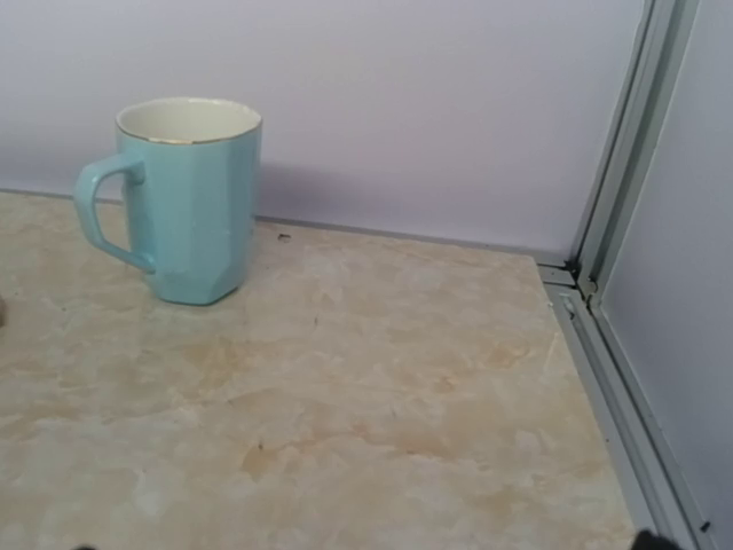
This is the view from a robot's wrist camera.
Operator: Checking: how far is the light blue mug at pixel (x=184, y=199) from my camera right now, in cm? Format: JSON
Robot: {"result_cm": 29.9}
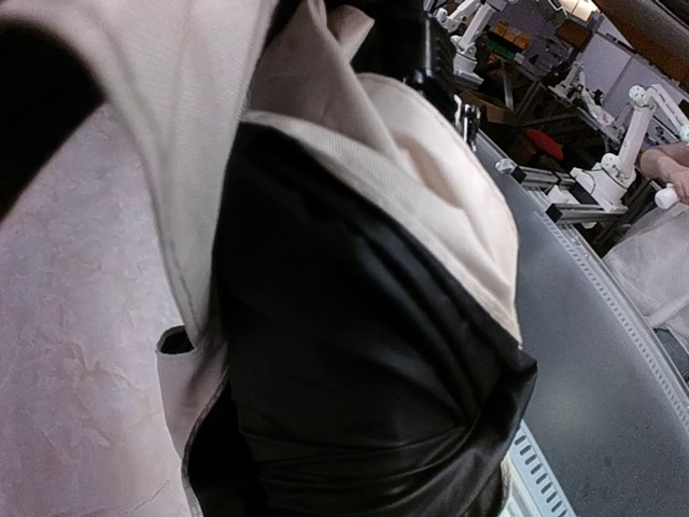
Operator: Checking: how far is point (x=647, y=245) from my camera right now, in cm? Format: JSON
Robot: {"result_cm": 67.3}
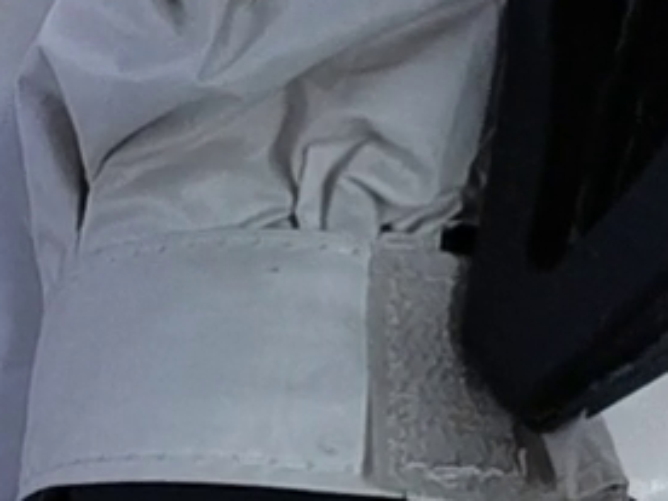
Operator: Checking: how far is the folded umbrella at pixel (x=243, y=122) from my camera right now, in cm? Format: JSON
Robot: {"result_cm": 9.7}
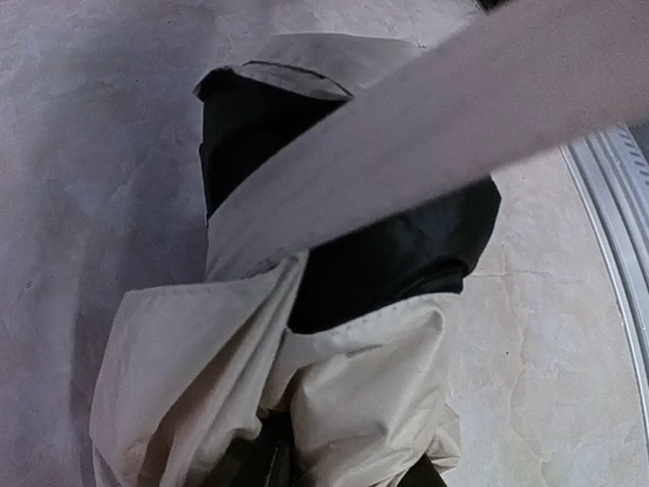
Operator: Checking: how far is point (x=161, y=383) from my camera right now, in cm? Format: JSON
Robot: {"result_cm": 8.5}
